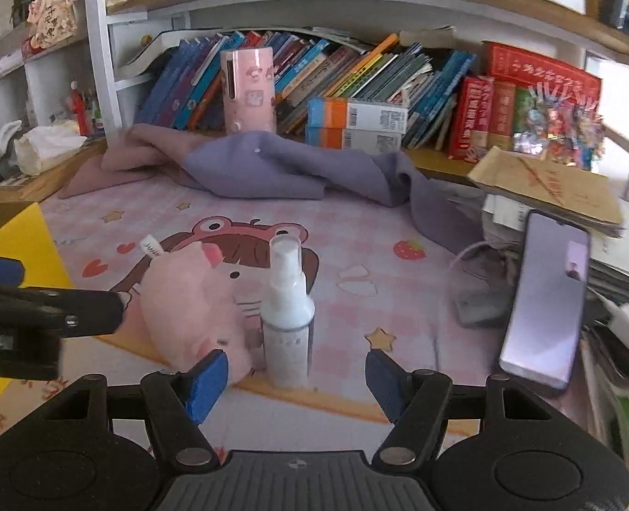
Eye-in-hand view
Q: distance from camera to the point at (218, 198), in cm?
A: Roughly 46.7 centimetres.
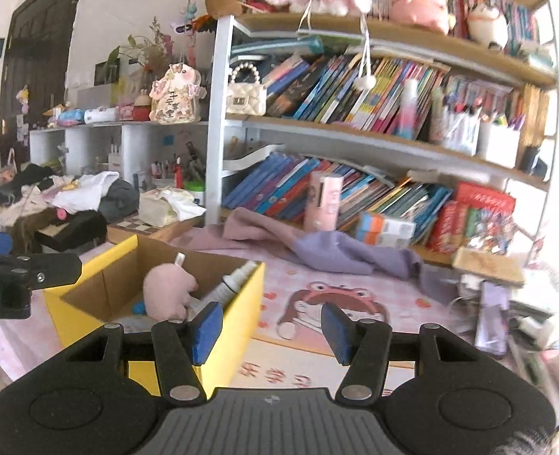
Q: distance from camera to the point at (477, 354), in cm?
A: Roughly 6.3 centimetres.
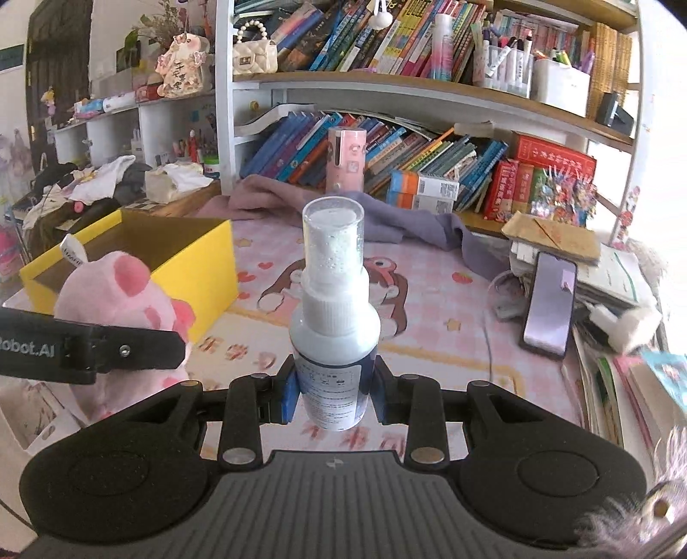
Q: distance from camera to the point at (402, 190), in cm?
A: Roughly 63.9 centimetres.
